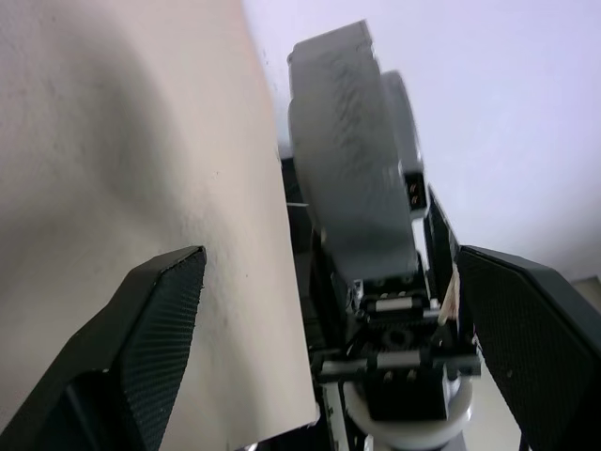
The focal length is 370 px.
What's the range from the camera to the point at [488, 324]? It's roughly 87mm from the lens.
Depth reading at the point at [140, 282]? About 72mm from the camera.
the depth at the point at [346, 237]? Maybe 99mm.
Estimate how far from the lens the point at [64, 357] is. Somewhere near 59mm.
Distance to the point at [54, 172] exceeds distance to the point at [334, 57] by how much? 22mm.
